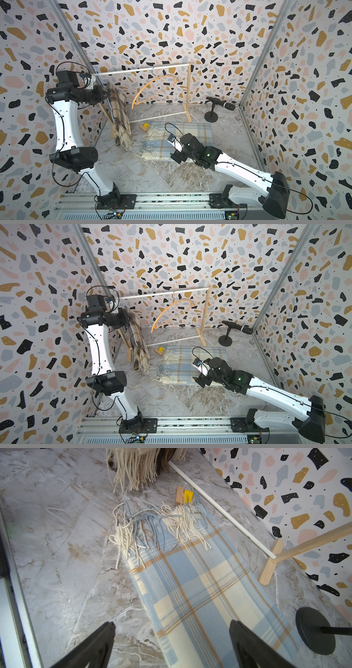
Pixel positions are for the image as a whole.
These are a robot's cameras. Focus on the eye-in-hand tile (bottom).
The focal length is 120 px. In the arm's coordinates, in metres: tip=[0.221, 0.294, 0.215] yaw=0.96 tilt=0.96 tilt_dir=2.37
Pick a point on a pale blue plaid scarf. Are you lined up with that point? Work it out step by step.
Pale blue plaid scarf: pixel (200, 582)
Where the gripper would land if lowered vertically: (154, 626)
Error right in the picture ≈ 0.109 m
Error up in the picture ≈ 0.096 m
Picture right, in the arm's axes = (cos(yaw), sin(yaw)) = (cos(0.96), sin(0.96)) = (0.574, 0.819)
Picture up, in the arm's axes = (-sin(yaw), cos(yaw)) = (-0.819, 0.574)
Move = error right × picture right + error up × picture up = 0.109 × (0.574, 0.819) + 0.096 × (-0.819, 0.574) = (-0.016, 0.144) m
Target = tip + move = (0.221, 0.294) + (-0.016, 0.144) = (0.205, 0.438) m
Length of the move = √((-0.016)² + 0.144²) = 0.145 m
Lined up (within 0.02 m)? 0.145 ≥ 0.02, so no
